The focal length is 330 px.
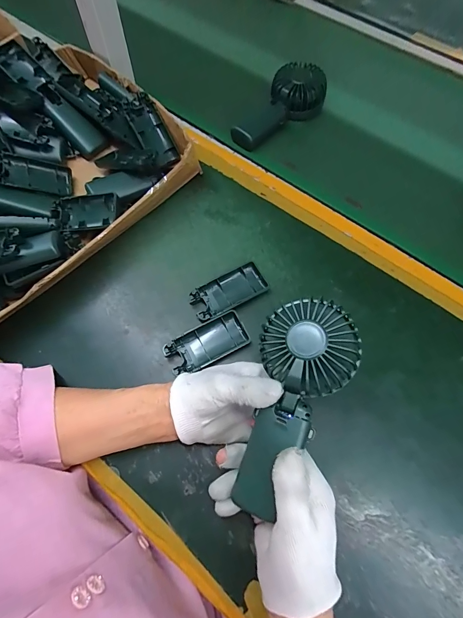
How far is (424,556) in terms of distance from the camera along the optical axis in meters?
0.306

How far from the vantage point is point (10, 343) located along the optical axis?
386 mm

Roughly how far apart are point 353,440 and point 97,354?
0.980 feet

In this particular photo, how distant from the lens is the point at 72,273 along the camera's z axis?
16.39 inches

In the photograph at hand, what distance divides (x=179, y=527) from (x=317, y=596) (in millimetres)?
143

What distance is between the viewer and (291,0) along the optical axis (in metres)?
0.673

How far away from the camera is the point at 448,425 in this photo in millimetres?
350

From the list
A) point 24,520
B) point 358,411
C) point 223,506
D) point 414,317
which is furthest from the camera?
point 414,317

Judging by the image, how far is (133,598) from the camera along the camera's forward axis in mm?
224

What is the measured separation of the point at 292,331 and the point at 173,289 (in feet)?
0.618

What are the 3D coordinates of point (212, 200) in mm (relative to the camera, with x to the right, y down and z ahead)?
(-27, -151, 458)

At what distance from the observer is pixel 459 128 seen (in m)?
0.589

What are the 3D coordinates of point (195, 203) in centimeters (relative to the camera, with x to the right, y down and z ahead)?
(-5.1, -14.9, 46.0)

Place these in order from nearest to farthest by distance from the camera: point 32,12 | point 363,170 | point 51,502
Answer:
point 51,502 → point 363,170 → point 32,12

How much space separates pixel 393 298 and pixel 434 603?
0.974 ft

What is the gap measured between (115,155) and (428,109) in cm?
57.4

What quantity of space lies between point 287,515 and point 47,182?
483mm

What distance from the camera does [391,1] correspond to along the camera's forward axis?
0.680m

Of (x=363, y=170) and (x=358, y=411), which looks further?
(x=363, y=170)

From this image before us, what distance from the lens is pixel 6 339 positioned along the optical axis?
388 mm

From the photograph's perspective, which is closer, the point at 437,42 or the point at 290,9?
the point at 437,42

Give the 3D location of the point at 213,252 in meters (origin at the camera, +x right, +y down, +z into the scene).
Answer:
(-0.024, -0.074, 0.431)

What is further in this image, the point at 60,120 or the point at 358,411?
the point at 60,120
